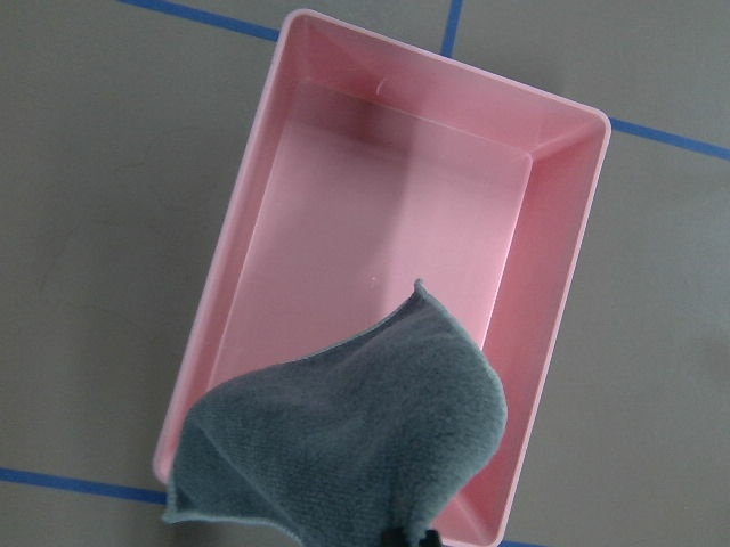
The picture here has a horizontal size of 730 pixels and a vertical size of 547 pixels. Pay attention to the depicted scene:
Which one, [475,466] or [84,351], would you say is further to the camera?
[84,351]

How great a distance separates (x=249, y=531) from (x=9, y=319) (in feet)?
0.860

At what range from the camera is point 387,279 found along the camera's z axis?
463mm

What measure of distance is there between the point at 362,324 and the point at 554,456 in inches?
8.61

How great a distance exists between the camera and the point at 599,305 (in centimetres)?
49.3

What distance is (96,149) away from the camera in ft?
1.414

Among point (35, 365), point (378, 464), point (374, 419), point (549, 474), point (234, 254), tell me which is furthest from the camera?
point (549, 474)

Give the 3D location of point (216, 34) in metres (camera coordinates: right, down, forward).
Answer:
(-0.126, -0.200, 0.443)

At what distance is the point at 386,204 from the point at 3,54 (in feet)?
1.089

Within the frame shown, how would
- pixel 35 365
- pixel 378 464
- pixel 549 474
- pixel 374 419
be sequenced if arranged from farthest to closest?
pixel 549 474
pixel 35 365
pixel 374 419
pixel 378 464

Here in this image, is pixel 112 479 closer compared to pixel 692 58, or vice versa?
pixel 112 479

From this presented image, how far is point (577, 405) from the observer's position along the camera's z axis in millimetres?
490

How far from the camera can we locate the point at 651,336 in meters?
0.500

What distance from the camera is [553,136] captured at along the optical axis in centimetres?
43.4

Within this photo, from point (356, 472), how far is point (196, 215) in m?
0.318

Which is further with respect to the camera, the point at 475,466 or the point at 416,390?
the point at 416,390

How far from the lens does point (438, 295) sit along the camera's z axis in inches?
18.51

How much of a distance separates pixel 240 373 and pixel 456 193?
245 mm

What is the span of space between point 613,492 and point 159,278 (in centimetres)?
45.5

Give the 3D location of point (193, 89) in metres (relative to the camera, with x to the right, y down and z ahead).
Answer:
(-0.145, -0.153, 0.441)

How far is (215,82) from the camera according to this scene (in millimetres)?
443

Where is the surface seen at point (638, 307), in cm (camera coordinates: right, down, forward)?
(25.7, 3.3, 49.9)

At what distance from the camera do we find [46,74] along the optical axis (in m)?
0.425
